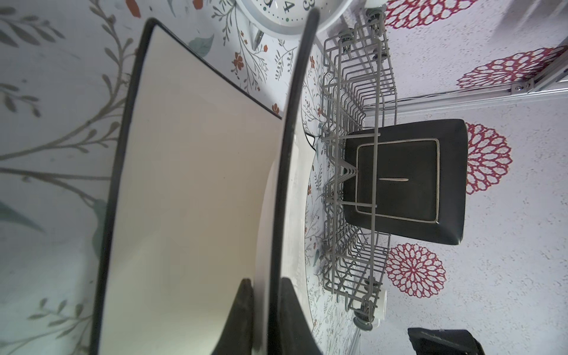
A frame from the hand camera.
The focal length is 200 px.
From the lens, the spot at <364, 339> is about 779 mm away.
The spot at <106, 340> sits 107 mm from the camera.
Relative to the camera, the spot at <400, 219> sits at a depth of 379 mm.
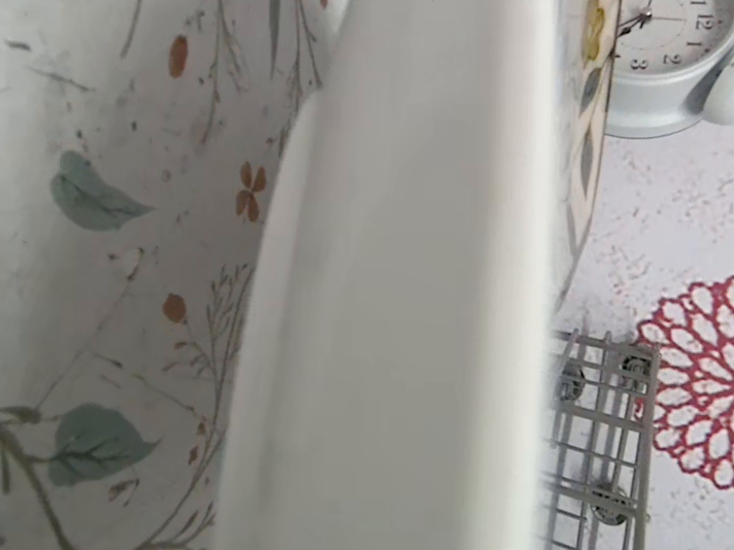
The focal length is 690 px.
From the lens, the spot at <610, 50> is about 402 mm away.
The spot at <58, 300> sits 110 mm from the camera.
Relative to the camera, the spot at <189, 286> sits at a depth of 147 mm.
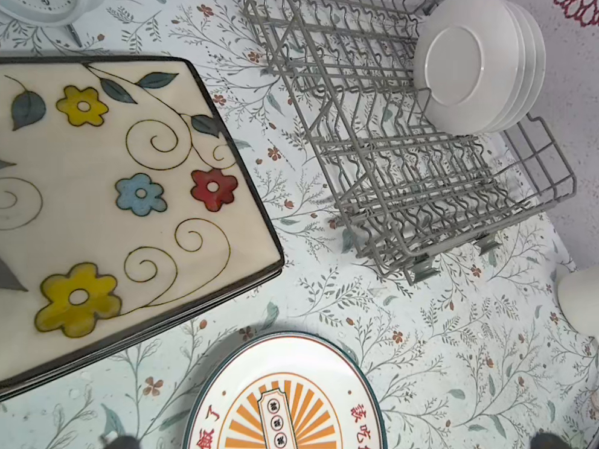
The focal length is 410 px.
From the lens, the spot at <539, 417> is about 484 mm away.
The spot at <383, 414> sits 393 mm from the camera.
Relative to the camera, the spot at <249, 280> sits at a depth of 331 mm.
